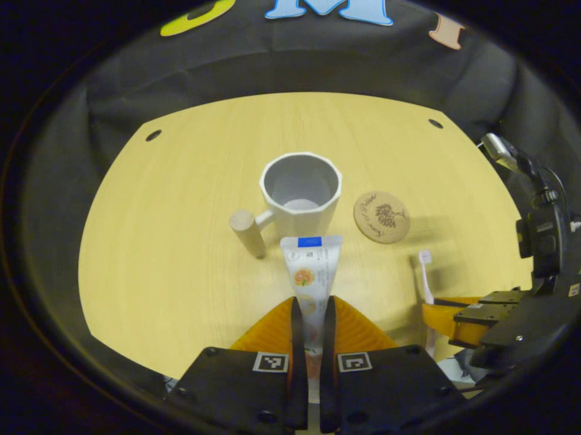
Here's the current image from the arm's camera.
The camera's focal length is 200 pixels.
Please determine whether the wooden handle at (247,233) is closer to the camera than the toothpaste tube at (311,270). nope
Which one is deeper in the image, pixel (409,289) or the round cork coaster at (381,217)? The farther one is the round cork coaster at (381,217).
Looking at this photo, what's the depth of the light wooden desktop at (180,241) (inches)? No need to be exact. It's roughly 11in from the lens.
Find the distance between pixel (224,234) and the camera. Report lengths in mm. It's 280mm away.
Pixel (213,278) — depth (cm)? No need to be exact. I'd estimate 25cm.
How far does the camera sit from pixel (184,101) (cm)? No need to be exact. Somewhere near 53cm.
